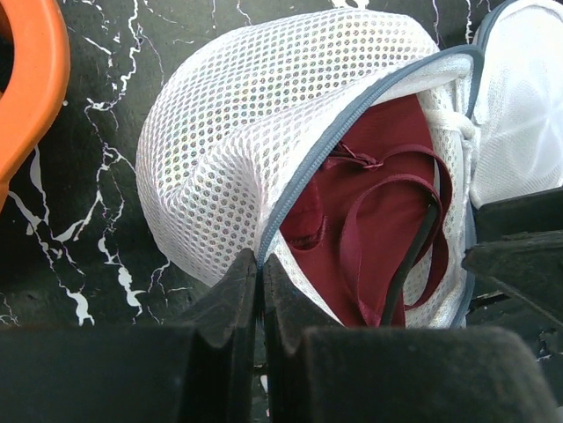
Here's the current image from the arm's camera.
[INFO] point [172, 60] distance to camera: 24.1cm
[INFO] point [129, 171] distance to camera: 24.4cm
[INFO] point [237, 21] distance to camera: 24.8cm
[INFO] point [238, 53] distance to camera: 18.7cm
